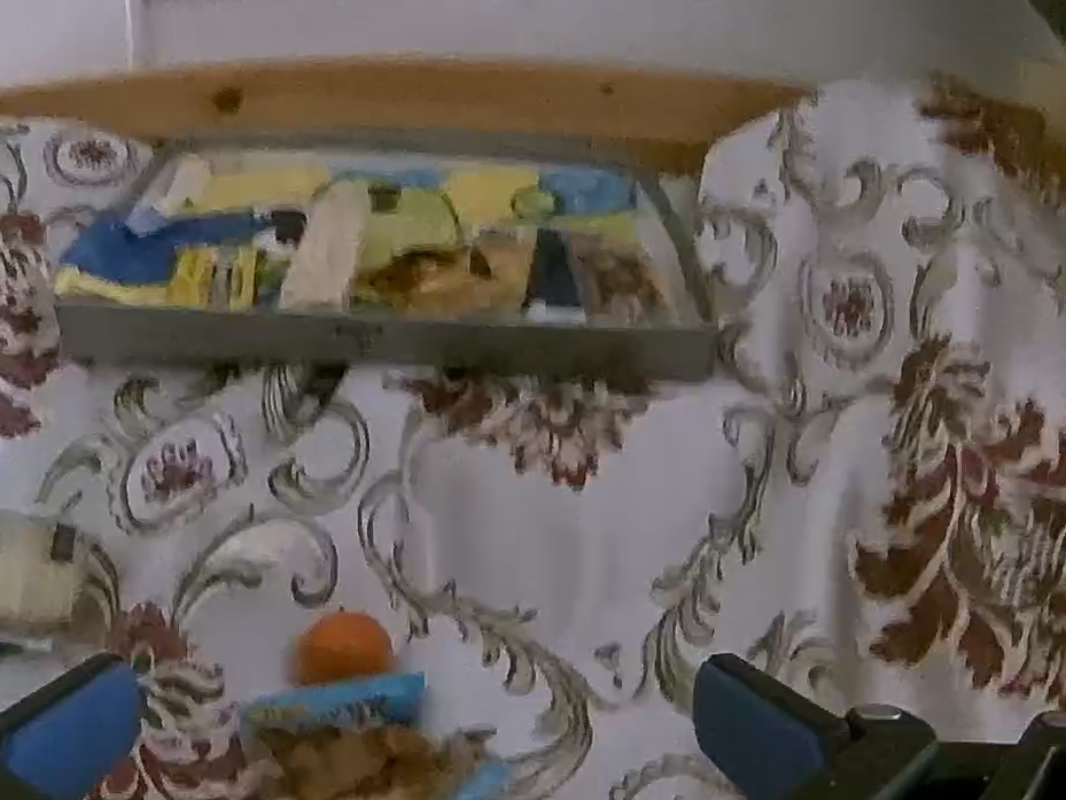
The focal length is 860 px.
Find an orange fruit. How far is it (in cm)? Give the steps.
Location: (345, 649)
Endpoints: (291, 654), (389, 637)
Apparent size = √((389 − 291)² + (654 − 637)²) = 99 px
True size ≈ 4.0 cm
Depth = focal length × true size / apparent size = 860 × 4.0 / 99 = 34.7 cm
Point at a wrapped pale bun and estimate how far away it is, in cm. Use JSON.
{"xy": [24, 571], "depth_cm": 32.5}
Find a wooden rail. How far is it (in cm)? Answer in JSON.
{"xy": [363, 88], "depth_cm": 59.6}
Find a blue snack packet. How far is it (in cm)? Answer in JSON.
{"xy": [380, 767], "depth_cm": 28.3}
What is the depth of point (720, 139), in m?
0.592
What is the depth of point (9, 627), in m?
0.316
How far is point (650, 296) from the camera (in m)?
0.466
